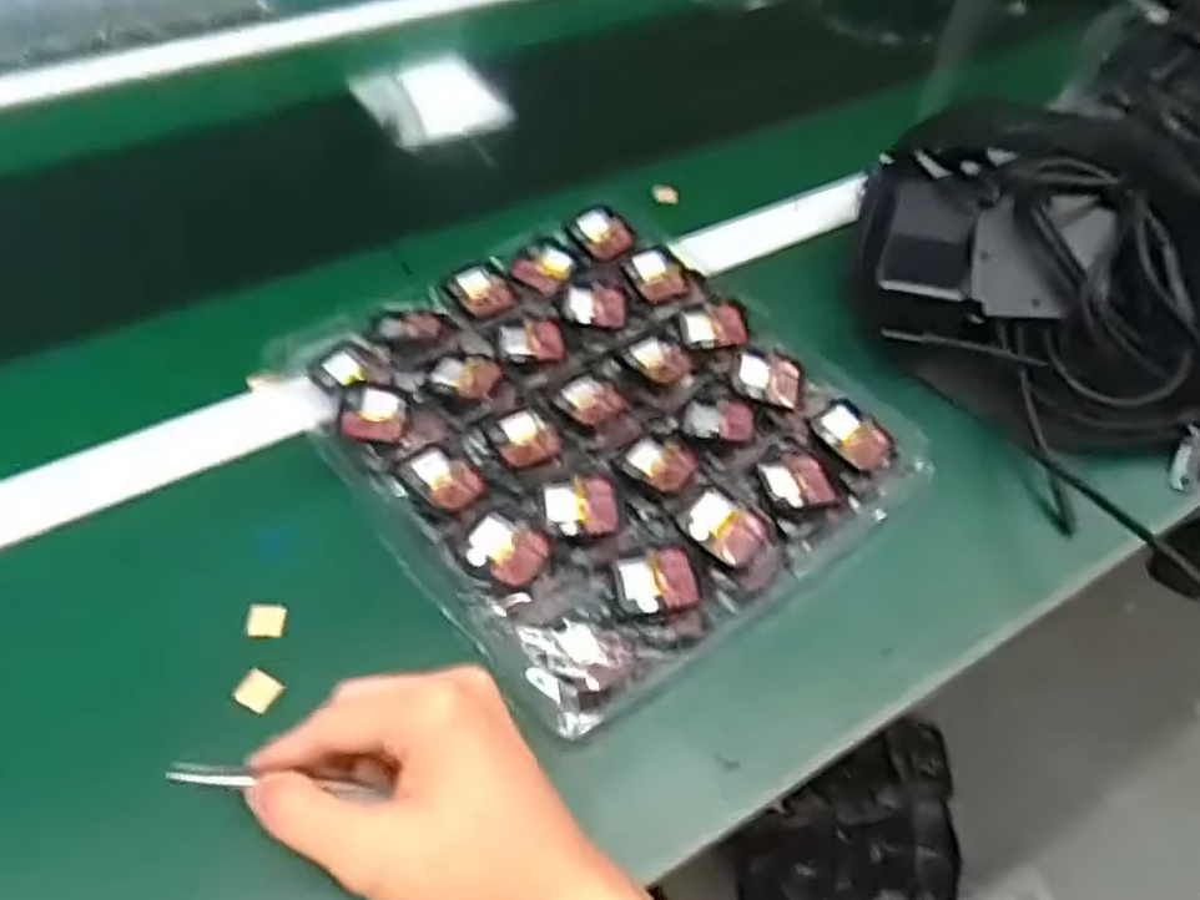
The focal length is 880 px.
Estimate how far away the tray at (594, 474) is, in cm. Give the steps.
Edge pixels: (470, 261), (739, 627)
Actual size ≈ 25.8 cm
Size in pixels = √((739 - 470)² + (627 - 261)²) = 454 px
Distance from the camera = focal length × actual size / size in pixels = 880 × 25.8 / 454 = 50.0 cm
